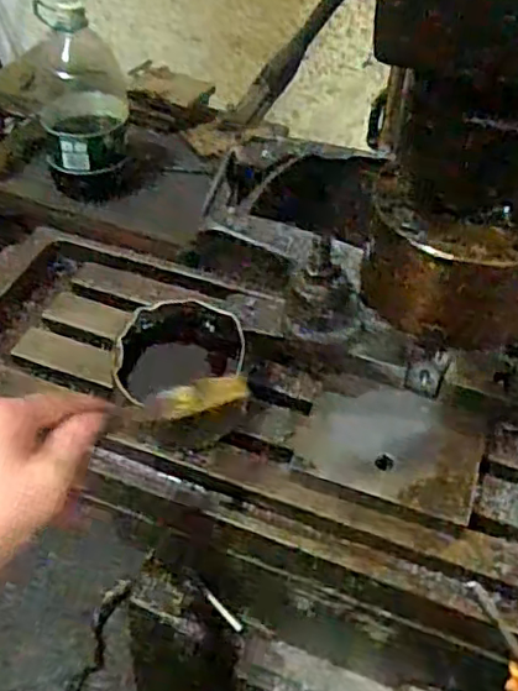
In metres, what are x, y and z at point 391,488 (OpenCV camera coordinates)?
(0.095, 0.103, 0.529)

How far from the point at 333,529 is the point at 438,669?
15.7cm

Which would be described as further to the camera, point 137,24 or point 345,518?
point 137,24

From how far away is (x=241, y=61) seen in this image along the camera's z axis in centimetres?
172.3

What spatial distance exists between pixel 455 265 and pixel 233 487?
0.767 feet

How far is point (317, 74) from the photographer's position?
5.900 feet

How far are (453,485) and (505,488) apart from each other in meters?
0.043

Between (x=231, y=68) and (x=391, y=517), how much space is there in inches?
57.30

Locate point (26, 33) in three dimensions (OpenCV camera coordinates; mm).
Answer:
(-672, -902, 2058)

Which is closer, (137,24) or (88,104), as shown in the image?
(88,104)

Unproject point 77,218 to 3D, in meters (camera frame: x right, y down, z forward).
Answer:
(-0.355, -0.249, 1.399)

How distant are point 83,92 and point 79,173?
0.164 meters

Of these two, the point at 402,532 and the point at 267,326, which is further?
the point at 267,326

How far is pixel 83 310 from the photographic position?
69.0 centimetres

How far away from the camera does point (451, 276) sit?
0.429m

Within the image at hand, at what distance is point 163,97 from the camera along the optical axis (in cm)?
166.3

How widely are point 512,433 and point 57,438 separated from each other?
354mm

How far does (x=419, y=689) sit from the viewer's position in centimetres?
59.2

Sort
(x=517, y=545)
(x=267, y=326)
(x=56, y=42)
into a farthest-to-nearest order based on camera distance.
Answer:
(x=56, y=42) > (x=267, y=326) > (x=517, y=545)

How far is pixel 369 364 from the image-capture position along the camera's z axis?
583 millimetres

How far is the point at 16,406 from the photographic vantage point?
0.383 metres

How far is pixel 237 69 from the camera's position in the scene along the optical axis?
5.682 ft

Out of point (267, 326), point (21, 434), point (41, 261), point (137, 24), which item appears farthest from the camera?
point (137, 24)
